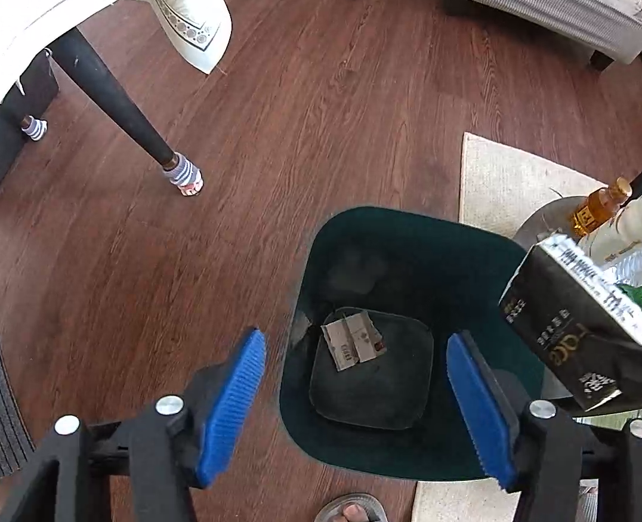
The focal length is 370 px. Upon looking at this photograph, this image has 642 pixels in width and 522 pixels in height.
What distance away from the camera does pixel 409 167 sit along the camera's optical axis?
2.227 ft

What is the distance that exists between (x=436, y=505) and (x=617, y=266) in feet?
1.53

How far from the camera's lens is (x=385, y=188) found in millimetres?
662

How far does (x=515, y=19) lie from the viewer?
936mm

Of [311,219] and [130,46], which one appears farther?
[130,46]

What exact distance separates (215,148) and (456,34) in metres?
0.76

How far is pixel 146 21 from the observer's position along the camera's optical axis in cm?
87.7

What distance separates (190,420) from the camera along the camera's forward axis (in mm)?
81

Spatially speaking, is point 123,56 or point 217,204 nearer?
point 217,204

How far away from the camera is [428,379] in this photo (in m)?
0.53

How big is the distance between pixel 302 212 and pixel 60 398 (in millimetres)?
570

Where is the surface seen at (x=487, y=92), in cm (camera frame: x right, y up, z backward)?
(40.8, 41.9, -77.4)

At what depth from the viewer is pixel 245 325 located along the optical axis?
1.859ft

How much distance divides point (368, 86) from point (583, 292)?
763 millimetres

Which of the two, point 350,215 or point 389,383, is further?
point 389,383

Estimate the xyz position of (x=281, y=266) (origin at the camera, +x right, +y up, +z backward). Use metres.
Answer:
(-0.065, -0.010, -0.603)

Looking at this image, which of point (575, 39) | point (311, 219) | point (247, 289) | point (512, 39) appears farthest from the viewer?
point (512, 39)

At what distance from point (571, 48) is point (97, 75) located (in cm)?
139.1

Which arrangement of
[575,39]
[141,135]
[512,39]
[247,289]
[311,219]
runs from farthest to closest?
[512,39]
[575,39]
[311,219]
[247,289]
[141,135]

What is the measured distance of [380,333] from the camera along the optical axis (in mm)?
554

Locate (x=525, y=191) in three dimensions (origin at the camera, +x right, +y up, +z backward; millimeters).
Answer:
(422, 141, -666)

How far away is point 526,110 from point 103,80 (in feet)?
2.95

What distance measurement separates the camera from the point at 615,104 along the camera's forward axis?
32.03 inches
